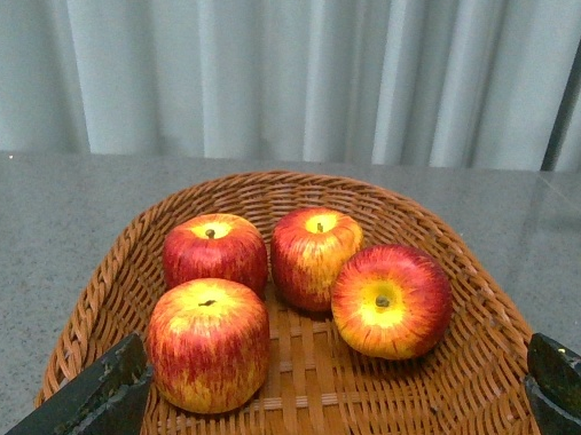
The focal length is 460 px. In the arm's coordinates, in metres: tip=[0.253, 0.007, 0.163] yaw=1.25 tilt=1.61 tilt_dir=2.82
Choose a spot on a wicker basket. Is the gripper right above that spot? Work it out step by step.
Wicker basket: pixel (345, 432)
Going straight down, the gripper lands: below the image
Gap right in the image: about 0.028 m
Gap up in the image: about 0.094 m
Image right, in the arm's axes = (cos(yaw), sin(yaw)) = (cos(1.25), sin(1.25)) = (0.315, 0.949)
Image up, in the arm's axes = (-sin(yaw), cos(yaw)) = (-0.949, 0.315)
Move = gap right * image right + gap up * image up = 0.028 * (0.315, 0.949) + 0.094 * (-0.949, 0.315) = (-0.080, 0.056) m
New position = tip + move = (0.253, 0.007) + (-0.080, 0.056) = (0.173, 0.063) m
Distance to move = sqrt((-0.080)^2 + 0.056^2) = 0.098 m
Lined up (within 0.02 m)? 0.098 >= 0.02, so no
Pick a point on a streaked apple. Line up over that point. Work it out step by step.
Streaked apple: pixel (391, 298)
Going straight down, the gripper lands: below the image
Gap right in the image: about 0.053 m
Gap up in the image: about 0.136 m
Image right, in the arm's axes = (cos(yaw), sin(yaw)) = (cos(1.25), sin(1.25)) = (0.315, 0.949)
Image up, in the arm's axes = (-sin(yaw), cos(yaw)) = (-0.949, 0.315)
Move = gap right * image right + gap up * image up = 0.053 * (0.315, 0.949) + 0.136 * (-0.949, 0.315) = (-0.112, 0.093) m
New position = tip + move = (0.253, 0.007) + (-0.112, 0.093) = (0.141, 0.100) m
Distance to move = sqrt((-0.112)^2 + 0.093^2) = 0.146 m
Lined up already (within 0.02 m)? 0.146 >= 0.02, so no
